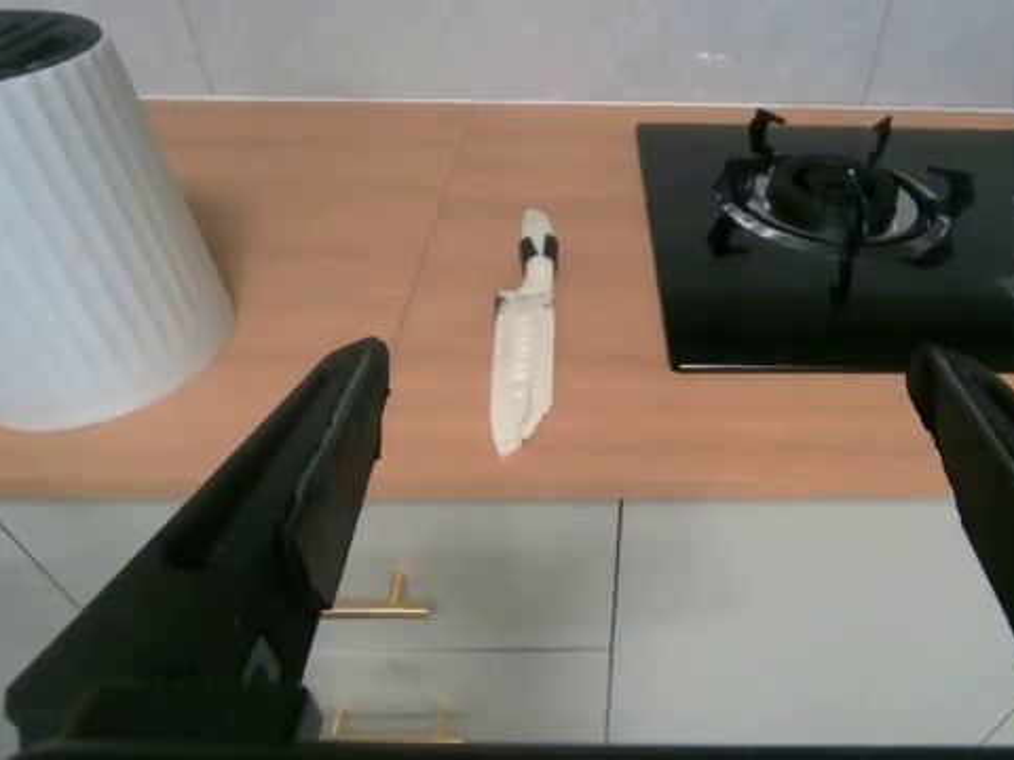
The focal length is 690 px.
The true width of the knife at (522, 338) is 40 mm.
When the holder at (58, 212) and the knife at (522, 338) are compared by distance to the camera, the closer is the holder.
